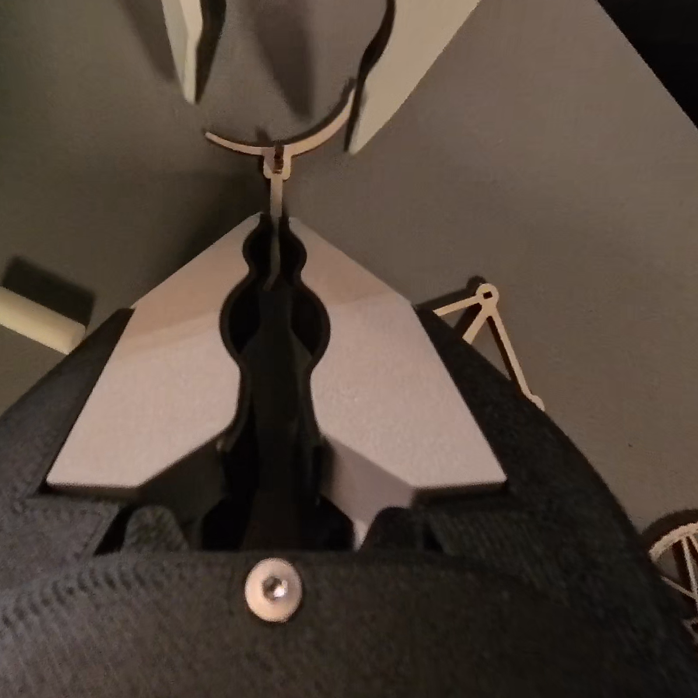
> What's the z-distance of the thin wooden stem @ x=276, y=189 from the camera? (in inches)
It's 6 in away.
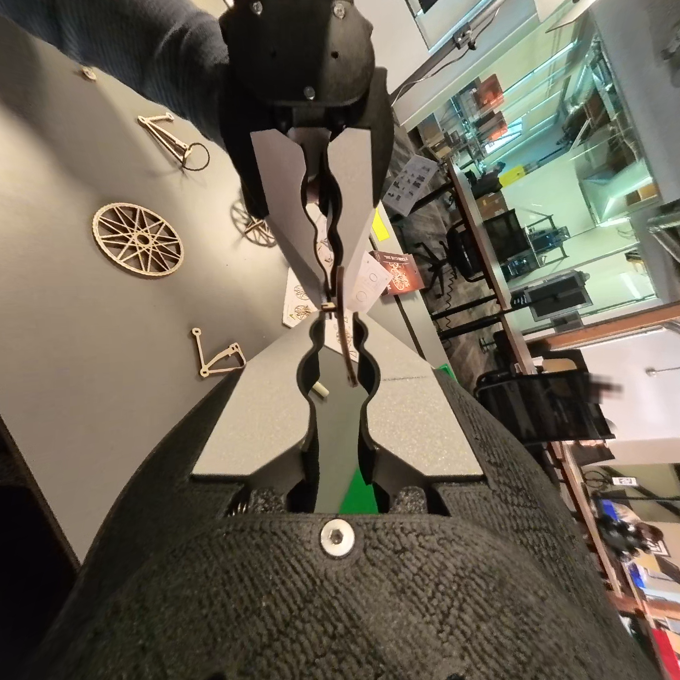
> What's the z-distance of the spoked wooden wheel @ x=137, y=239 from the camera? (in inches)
It's 10 in away.
